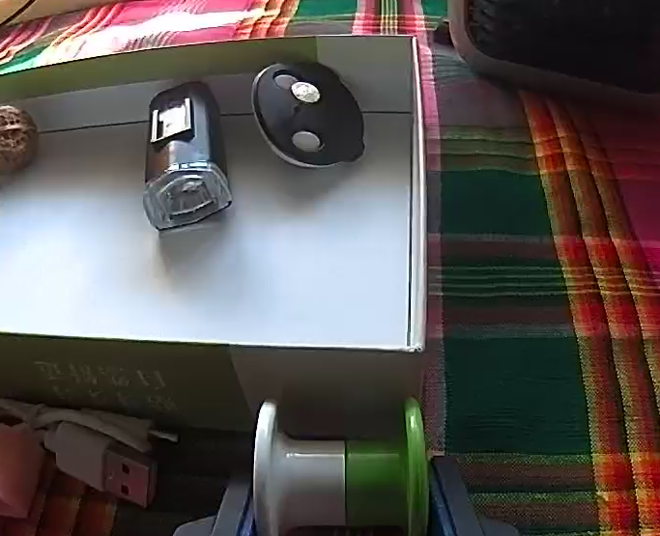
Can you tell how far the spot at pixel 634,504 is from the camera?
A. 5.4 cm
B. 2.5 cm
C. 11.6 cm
C.

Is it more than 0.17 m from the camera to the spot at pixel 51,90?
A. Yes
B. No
A.

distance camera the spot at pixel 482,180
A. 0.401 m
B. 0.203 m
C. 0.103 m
B.

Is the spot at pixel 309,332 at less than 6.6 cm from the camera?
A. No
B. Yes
A.

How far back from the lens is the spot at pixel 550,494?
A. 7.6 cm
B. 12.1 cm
B.

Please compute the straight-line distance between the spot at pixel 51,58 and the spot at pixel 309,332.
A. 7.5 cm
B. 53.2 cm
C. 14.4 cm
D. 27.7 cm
D.

